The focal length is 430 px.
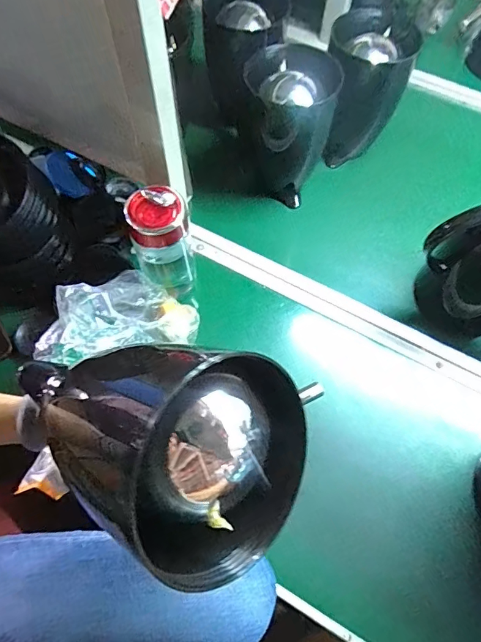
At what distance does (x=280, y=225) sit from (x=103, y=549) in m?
0.517

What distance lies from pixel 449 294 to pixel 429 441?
198 millimetres

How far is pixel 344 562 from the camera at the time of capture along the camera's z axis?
19.25 inches

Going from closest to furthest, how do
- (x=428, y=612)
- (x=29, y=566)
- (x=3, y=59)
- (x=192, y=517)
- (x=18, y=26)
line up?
(x=192, y=517), (x=29, y=566), (x=428, y=612), (x=18, y=26), (x=3, y=59)

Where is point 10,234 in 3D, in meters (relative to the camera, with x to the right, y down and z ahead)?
(-0.263, -0.099, 0.494)

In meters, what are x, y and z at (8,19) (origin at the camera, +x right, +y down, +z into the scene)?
(-0.283, -0.367, 0.527)

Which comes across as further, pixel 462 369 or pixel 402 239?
pixel 402 239

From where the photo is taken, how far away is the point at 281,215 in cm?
71.3

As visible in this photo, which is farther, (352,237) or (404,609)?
(352,237)

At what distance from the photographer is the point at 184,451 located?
265 millimetres

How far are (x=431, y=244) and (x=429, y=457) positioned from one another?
260 millimetres

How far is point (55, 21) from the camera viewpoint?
52.4 centimetres

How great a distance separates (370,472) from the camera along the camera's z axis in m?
0.522

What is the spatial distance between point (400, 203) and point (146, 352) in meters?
0.576

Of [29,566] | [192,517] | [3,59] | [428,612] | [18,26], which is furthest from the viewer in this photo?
[3,59]

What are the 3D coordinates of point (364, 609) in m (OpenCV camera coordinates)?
(0.136, 0.316, 0.475)

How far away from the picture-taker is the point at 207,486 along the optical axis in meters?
0.263

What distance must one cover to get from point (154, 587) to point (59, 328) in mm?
284

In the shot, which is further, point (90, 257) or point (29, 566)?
point (90, 257)

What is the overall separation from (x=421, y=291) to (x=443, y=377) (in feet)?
0.422

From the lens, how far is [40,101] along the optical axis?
69.2 cm

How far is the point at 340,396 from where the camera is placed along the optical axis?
0.565 m

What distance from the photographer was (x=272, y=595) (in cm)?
39.6
